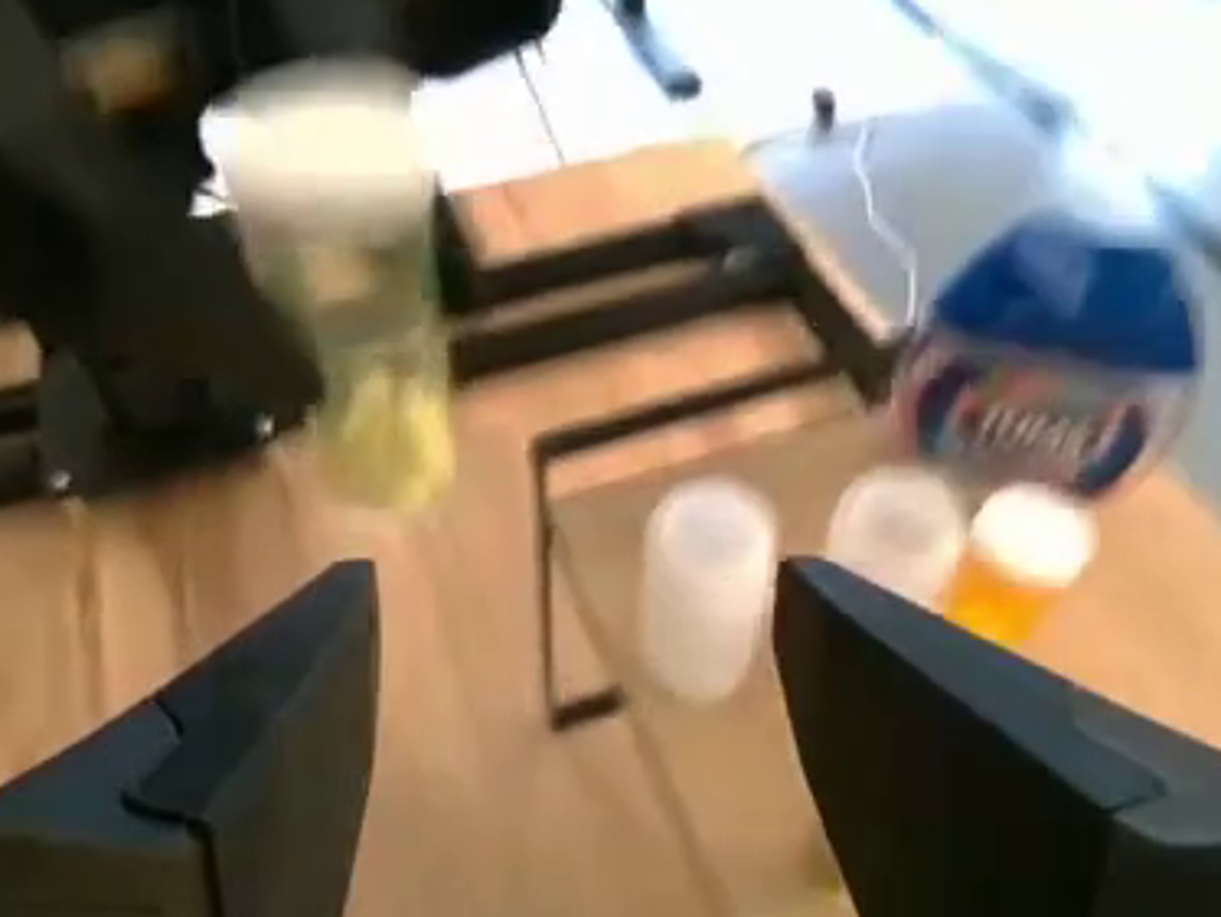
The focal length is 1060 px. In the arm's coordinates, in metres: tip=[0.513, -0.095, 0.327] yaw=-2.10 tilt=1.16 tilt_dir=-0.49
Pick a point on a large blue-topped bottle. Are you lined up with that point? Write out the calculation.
Large blue-topped bottle: pixel (1049, 367)
Going straight down, the gripper lands: below the picture
Gap right in the picture ~ 0.132 m
Gap up in the picture ~ 0.151 m
Picture right, in the arm's axes = (cos(yaw), sin(yaw)) = (cos(-2.10), sin(-2.10)) = (-0.505, -0.863)
Picture up, in the arm's axes = (-sin(yaw), cos(yaw)) = (0.863, -0.505)
Move = gap right * picture right + gap up * picture up = 0.132 * (-0.505, -0.863) + 0.151 * (0.863, -0.505) = (0.064, -0.190) m
Goal = tip + move = (0.513, -0.095) + (0.064, -0.190) = (0.577, -0.285) m
Length of the move = sqrt(0.064**2 + (-0.190)**2) = 0.200 m
Lined up (within 0.02 m)? 0.200 >= 0.02, so no
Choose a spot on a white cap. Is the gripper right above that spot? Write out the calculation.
White cap: pixel (1036, 530)
Going straight down, the gripper lands: below the picture
Gap right in the picture ~ 0.113 m
Gap up in the picture ~ 0.102 m
Picture right, in the arm's axes = (cos(yaw), sin(yaw)) = (cos(-2.10), sin(-2.10)) = (-0.505, -0.863)
Picture up, in the arm's axes = (-sin(yaw), cos(yaw)) = (0.863, -0.505)
Move = gap right * picture right + gap up * picture up = 0.113 * (-0.505, -0.863) + 0.102 * (0.863, -0.505) = (0.031, -0.149) m
Goal = tip + move = (0.513, -0.095) + (0.031, -0.149) = (0.544, -0.244) m
Length of the move = sqrt(0.031**2 + (-0.149)**2) = 0.152 m
Lined up (within 0.02 m)? 0.152 >= 0.02, so no
